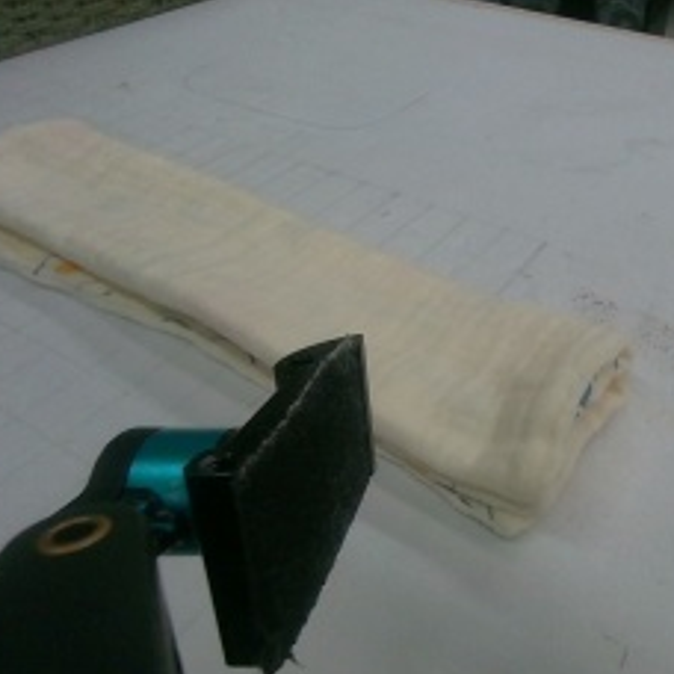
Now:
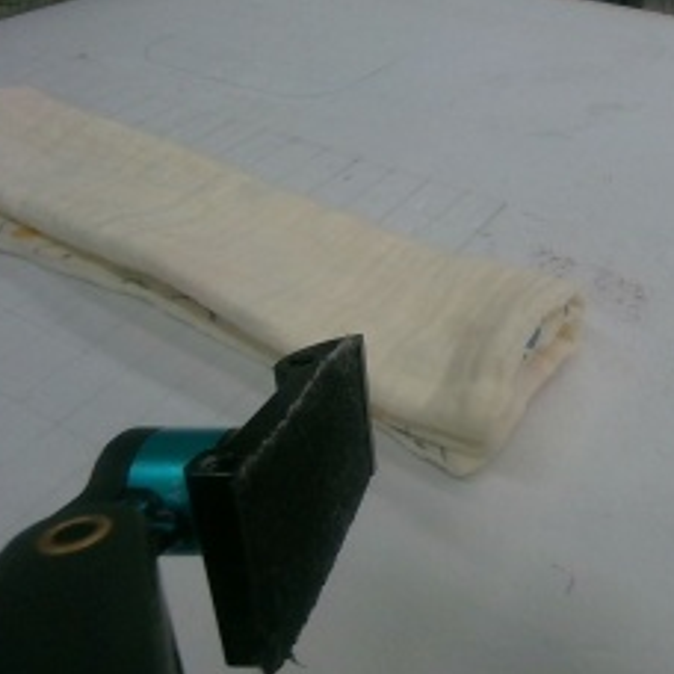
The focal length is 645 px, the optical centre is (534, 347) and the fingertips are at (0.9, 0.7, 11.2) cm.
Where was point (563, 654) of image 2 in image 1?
out of view
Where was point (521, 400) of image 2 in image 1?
[571, 458]
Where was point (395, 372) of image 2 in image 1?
[442, 427]
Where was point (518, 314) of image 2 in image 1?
[568, 368]
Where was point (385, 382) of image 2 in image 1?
[432, 438]
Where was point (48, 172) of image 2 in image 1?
[92, 208]
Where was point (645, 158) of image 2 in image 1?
out of view
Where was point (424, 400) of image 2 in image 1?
[472, 458]
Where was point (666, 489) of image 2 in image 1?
out of view
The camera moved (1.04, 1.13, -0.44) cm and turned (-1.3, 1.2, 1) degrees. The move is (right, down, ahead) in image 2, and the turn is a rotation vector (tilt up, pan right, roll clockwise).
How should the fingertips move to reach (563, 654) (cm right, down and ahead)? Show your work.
In image 1: out of view, so can't triangulate
Estimated depth ≈ 14.7 cm
Right of the camera = (x − centre x) × depth / focal length = (563 − 534) × 14.7 / 645 = 0.7 cm
Down from the camera = (y − centre y) × depth / focal length = (654 − 347) × 14.7 / 645 = 7.0 cm
Offset = (right, down, depth) − fingertips = (0.7, 7.0, 14.7) − (0.9, 0.7, 11.2) = (-0.2, 6.3, 3.5) cm
If I closed now, would that point be between the fingertips? no
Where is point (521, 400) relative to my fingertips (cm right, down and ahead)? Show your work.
In image 1: (571, 458)
Lens distortion: small
Corrected for the turn = (571, 458) rotated by (1.3, -1.2, -1) degrees = (559, 442)
Disparity in y = 442 − 400 = 42 px
Pixels from centre = 442 − 347 = 95 px
Depth = (focal length × move down − pixels from centre × move ahead) / disparity = (645 × 1.13 − 95 × (-0.44)) / 42 = (728.85 − (-41.8)) / 42 = 770.65 / 42 = 18.3 cm
Right of the camera = (x − centre x) × depth / focal length = (521 − 534) × 18.3 / 645 = -0.4 cm
Down from the camera = (y − centre y) × depth / focal length = (400 − 347) × 18.3 / 645 = 1.5 cm
Offset = (right, down, depth) − fingertips = (-0.4, 1.5, 18.3) − (0.9, 0.7, 11.2) = (-1.3, 0.8, 7.1) cm
If I closed now, would that point be between the fingertips? no
